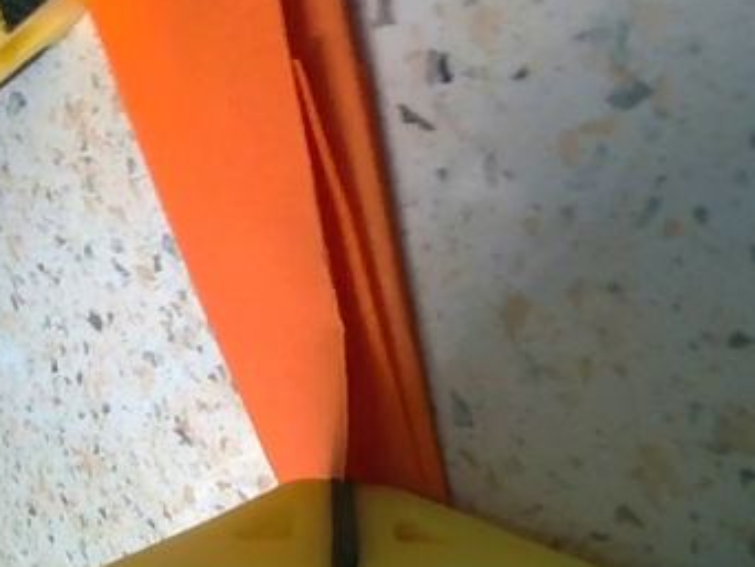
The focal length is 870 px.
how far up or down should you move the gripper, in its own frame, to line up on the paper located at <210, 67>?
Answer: Jog 4.5 centimeters up.
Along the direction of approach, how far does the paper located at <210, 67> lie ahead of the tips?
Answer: About 2.2 centimeters along the axis.
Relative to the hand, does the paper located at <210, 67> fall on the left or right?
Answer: My answer: left.
